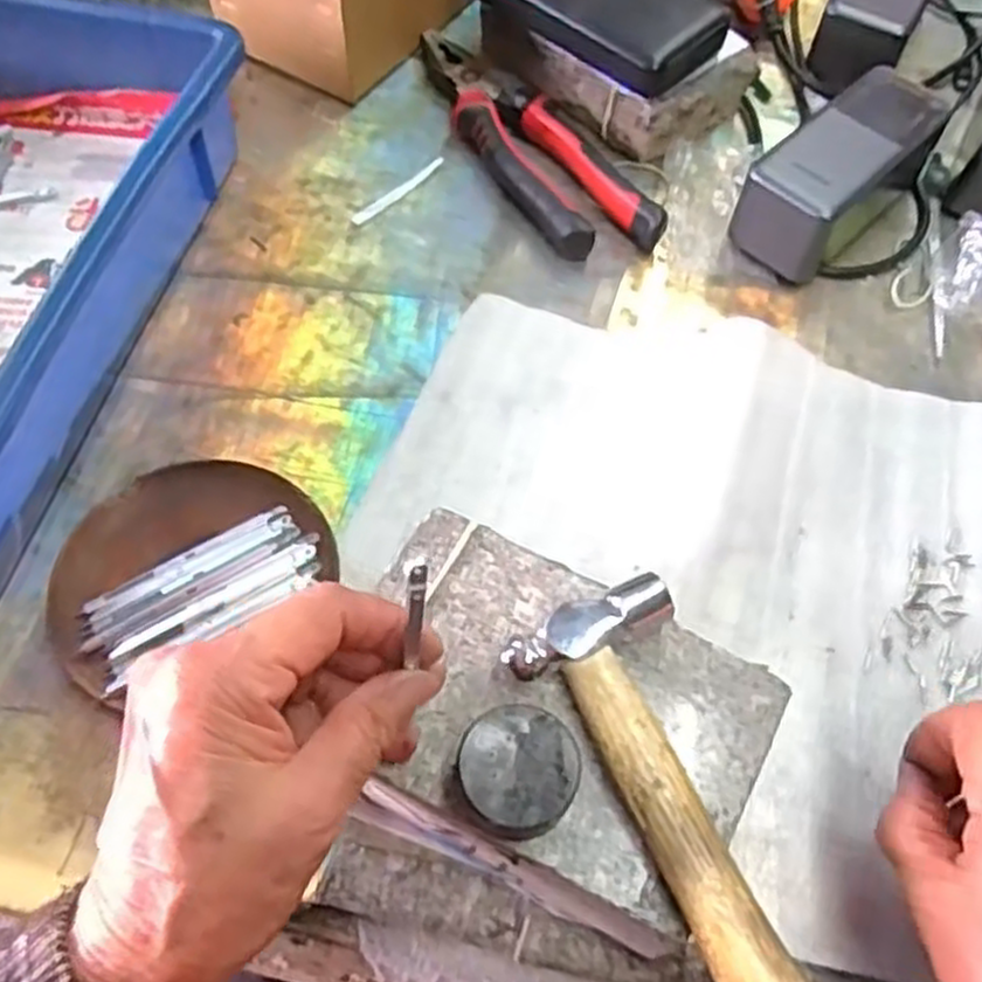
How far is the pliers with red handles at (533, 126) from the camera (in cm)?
52.5
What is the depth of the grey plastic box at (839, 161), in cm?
49.7
